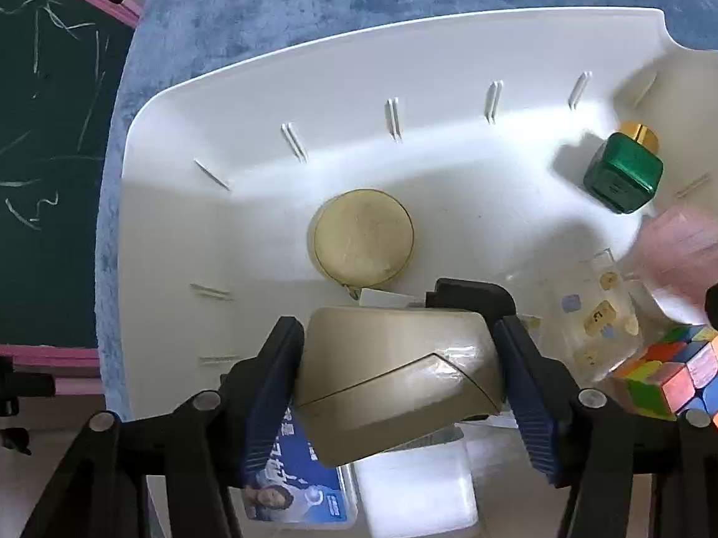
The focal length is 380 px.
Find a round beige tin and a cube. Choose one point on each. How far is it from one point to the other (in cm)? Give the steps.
Round beige tin: pixel (363, 237), depth: about 19.2 cm
Cube: pixel (700, 383), depth: about 12.1 cm
Gap across the image: about 16.7 cm
Depth gap = 19.2 - 12.1 = 7.1 cm
Straight-line distance = sqrt(gap across the image^2 + depth gap^2) = sqrt(16.7^2 + 7.1^2) = 18.1 cm
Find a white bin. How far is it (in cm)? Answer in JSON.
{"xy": [457, 60], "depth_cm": 17.1}
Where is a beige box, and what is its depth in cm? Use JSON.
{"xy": [395, 377], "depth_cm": 9.2}
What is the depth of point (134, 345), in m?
0.118
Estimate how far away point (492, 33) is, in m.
0.156
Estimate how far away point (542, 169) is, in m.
0.212
